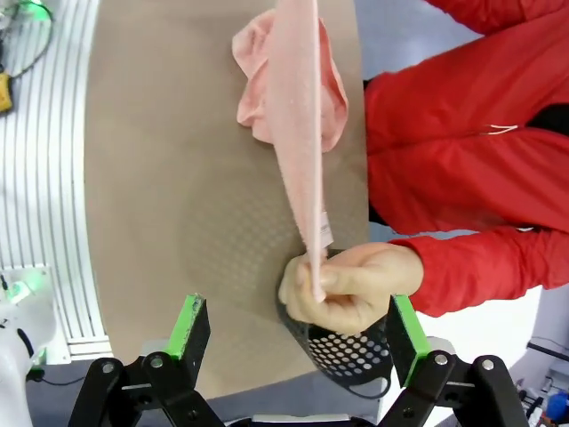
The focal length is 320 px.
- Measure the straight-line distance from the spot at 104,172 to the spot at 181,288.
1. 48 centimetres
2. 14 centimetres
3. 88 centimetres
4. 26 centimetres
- 4
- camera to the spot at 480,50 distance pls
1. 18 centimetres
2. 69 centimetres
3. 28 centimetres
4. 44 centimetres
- 4
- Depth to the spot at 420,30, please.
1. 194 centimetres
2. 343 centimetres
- 1
